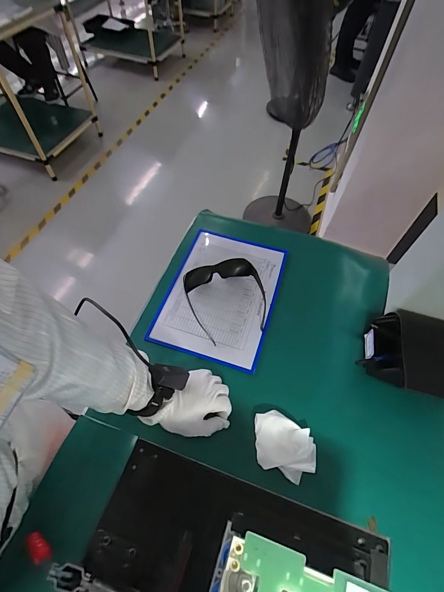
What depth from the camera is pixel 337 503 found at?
1.499ft

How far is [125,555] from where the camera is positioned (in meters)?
0.406

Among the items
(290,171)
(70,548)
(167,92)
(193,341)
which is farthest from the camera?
(167,92)

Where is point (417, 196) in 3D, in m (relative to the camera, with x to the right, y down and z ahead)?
(0.799, -0.405, 1.233)

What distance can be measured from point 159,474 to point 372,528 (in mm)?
325

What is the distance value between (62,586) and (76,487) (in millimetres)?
115

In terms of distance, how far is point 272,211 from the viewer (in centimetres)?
173.9

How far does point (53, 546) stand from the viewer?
0.409m

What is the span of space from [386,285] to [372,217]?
93.0 centimetres

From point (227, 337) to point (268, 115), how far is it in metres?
2.117

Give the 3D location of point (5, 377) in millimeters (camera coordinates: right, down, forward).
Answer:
(-185, 69, 258)

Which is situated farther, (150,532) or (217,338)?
(217,338)

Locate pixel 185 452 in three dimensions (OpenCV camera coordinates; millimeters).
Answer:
(-60, 255, 491)

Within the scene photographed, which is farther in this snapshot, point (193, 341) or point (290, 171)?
point (290, 171)

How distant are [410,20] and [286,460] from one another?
1535 millimetres

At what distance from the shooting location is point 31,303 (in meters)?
0.279

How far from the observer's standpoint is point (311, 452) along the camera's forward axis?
48.7 cm

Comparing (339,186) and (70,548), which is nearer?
(70,548)

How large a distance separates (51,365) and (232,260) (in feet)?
1.347

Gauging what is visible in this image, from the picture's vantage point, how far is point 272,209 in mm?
1729

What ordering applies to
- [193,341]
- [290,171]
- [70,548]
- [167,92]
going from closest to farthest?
[70,548] < [193,341] < [290,171] < [167,92]

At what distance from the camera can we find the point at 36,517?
43.0cm

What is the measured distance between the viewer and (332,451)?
0.492 metres
